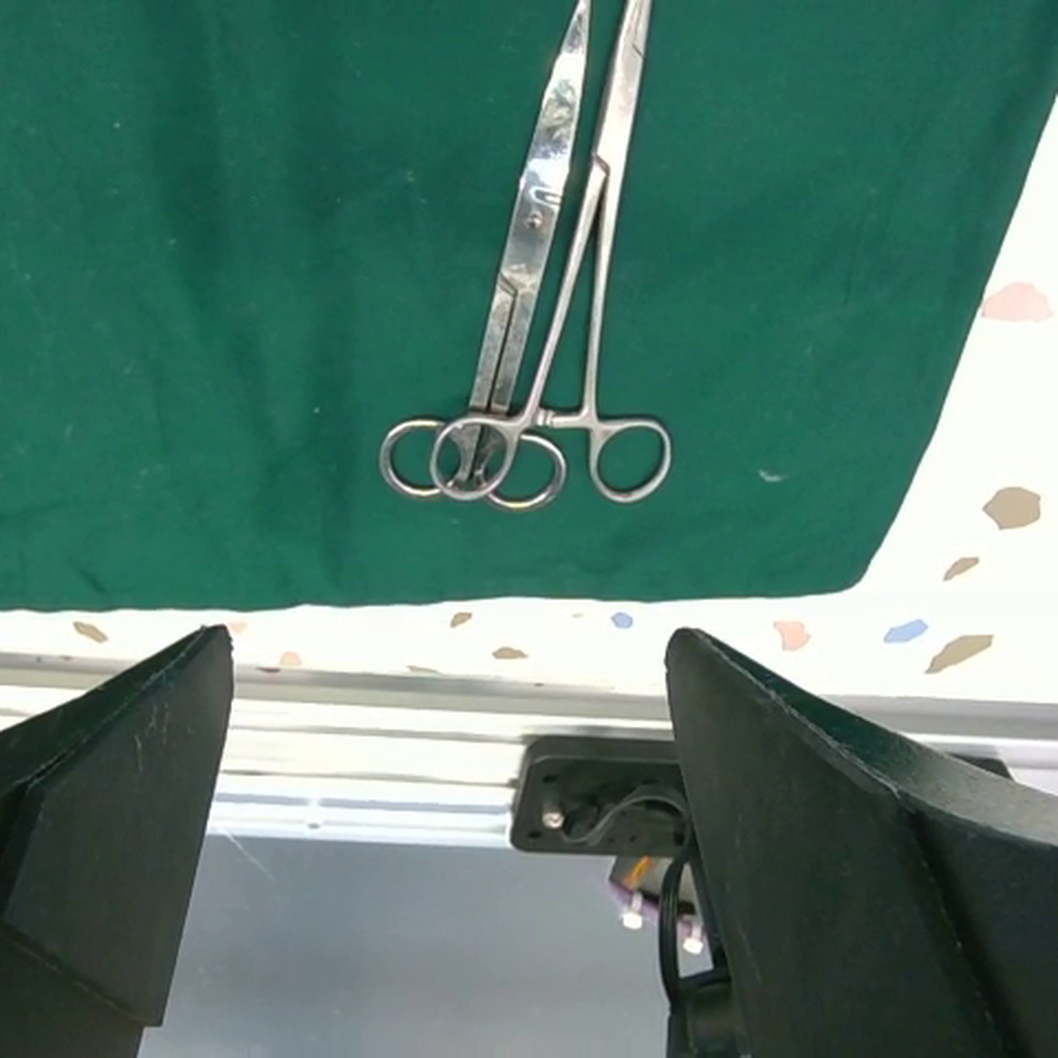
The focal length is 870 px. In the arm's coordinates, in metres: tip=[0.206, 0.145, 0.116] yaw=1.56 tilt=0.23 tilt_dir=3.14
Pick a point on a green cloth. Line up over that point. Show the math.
Green cloth: at (214, 221)
Where the gripper would land: (452, 370)
Gap right in the picture ≈ -0.056 m
Gap up in the picture ≈ 0.041 m
Picture right, in the arm's axes = (cos(yaw), sin(yaw)) = (cos(1.56), sin(1.56)) = (0.011, 1.000)
Picture up, in the arm's axes = (-sin(yaw), cos(yaw)) = (-1.000, 0.011)
Move = gap right · picture right + gap up · picture up = -0.056 · (0.011, 1.000) + 0.041 · (-1.000, 0.011) = (-0.042, -0.056) m
Goal = tip + move = (0.206, 0.145) + (-0.042, -0.056) = (0.164, 0.089) m
Distance to move = √((-0.042)² + (-0.056)²) = 0.070 m
Lined up already (within 0.02 m)? 0.070 ≥ 0.02, so no
